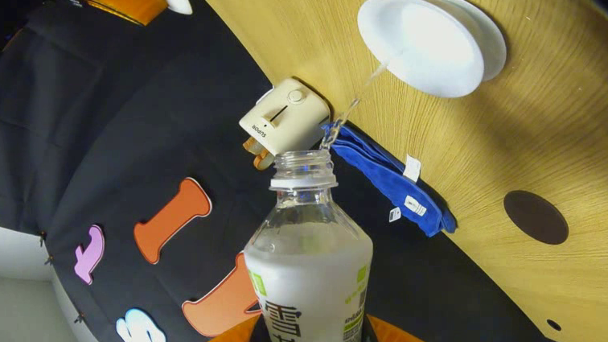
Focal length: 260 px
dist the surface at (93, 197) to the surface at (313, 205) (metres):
0.77
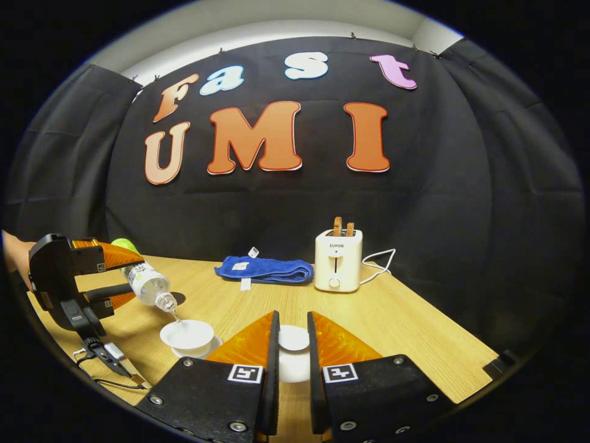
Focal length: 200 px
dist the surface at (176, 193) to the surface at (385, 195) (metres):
0.79
